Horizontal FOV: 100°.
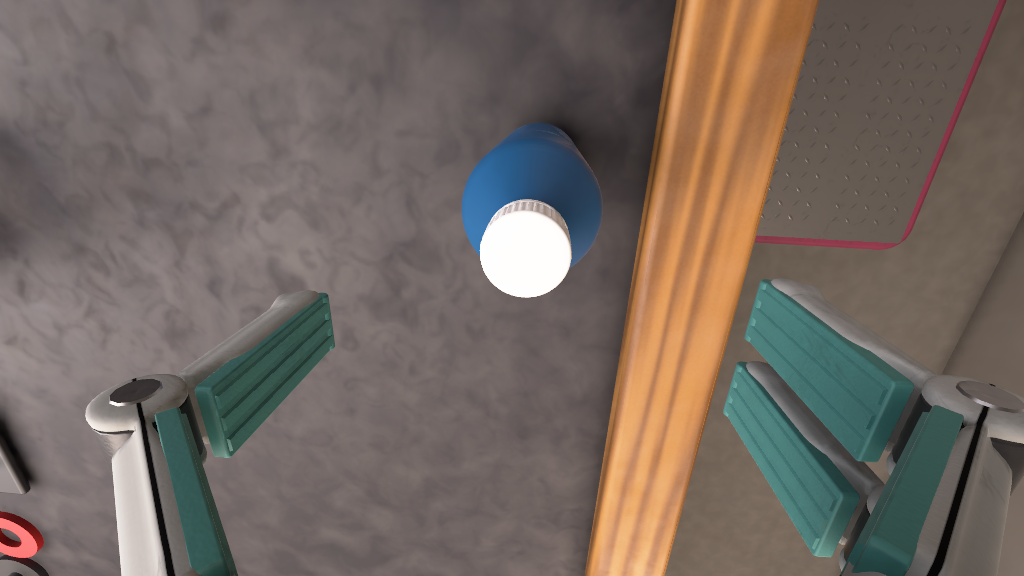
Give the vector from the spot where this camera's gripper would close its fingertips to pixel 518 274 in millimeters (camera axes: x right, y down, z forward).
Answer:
(-4, -18, 13)

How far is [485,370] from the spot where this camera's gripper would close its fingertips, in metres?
0.300

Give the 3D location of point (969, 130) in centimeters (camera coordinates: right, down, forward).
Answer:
(106.6, -36.7, 101.6)

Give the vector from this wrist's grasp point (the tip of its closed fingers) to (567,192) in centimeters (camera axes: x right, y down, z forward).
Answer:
(1.6, -5.1, 4.1)

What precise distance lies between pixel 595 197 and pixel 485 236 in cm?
6.6

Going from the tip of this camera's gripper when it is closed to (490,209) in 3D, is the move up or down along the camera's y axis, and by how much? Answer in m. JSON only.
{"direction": "up", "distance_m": 0.044}

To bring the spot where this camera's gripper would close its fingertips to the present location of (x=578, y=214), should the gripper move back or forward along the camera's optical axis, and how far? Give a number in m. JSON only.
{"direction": "forward", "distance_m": 0.044}

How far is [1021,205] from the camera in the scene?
107.1 centimetres

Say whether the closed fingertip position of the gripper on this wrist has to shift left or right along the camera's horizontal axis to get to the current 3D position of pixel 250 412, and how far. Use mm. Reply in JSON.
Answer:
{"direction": "left", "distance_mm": 64}

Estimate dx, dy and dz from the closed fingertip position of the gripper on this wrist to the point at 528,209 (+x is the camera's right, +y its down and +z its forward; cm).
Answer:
(-0.1, -3.8, 0.6)

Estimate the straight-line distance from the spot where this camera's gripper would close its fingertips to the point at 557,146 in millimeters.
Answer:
90

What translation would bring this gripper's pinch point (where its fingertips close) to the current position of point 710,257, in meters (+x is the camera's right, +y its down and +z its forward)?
(0.142, -0.036, 0.196)

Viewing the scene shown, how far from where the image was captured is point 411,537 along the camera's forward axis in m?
0.521

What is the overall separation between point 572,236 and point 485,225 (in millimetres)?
35

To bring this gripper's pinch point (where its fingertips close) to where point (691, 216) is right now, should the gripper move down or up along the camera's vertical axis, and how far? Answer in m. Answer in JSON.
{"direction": "up", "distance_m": 0.065}

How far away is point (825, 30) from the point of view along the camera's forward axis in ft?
2.497

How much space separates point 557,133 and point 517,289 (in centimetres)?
13.8

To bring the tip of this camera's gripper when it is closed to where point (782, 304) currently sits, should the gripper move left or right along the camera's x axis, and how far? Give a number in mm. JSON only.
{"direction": "right", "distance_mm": 61}

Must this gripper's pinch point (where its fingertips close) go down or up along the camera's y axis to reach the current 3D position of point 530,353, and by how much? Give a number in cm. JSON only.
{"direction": "down", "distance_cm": 4.8}

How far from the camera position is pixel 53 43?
1.094ft
